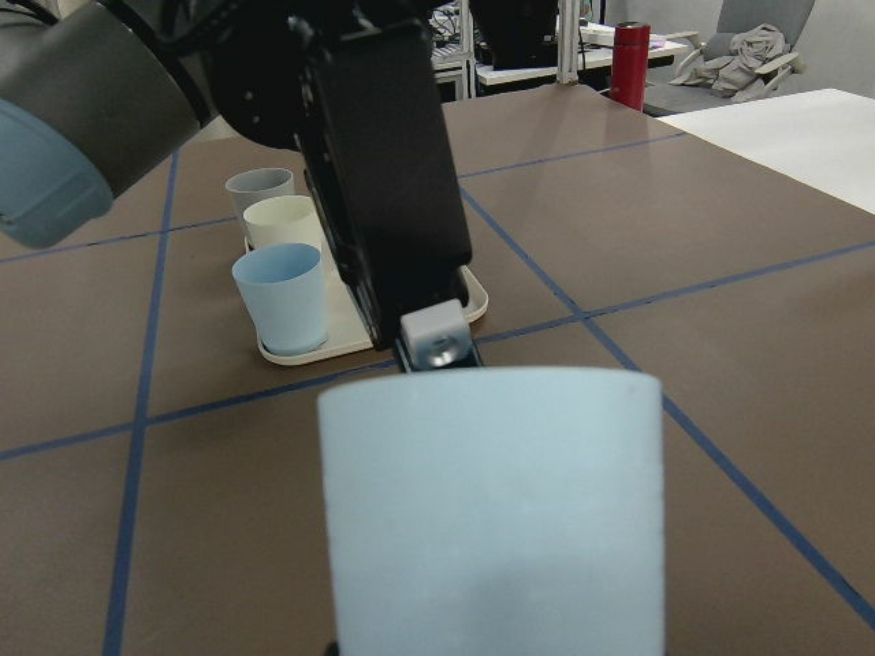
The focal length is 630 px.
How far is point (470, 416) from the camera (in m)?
0.129
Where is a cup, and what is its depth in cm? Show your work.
Position in the image: (280, 290)
Edges: (274, 245), (288, 354)
Apparent size = sqrt((288 - 274)**2 + (354 - 245)**2) = 110 px
Physical size ~ 10.0 cm
Depth = focal length * physical size / apparent size = 630 * 10.0 / 110 = 57.3 cm
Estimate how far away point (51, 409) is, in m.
0.536
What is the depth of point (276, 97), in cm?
21.8
